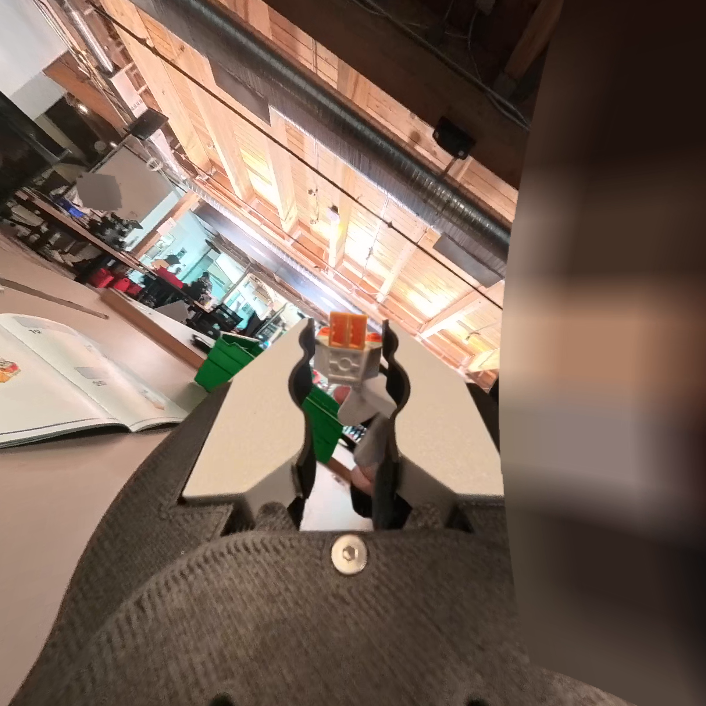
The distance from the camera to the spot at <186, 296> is 4.11 meters.
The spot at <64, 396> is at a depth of 0.22 meters.
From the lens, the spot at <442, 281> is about 4.92 meters away.
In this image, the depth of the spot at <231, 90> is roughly 2.84 meters.
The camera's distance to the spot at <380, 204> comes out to 4.26 meters.
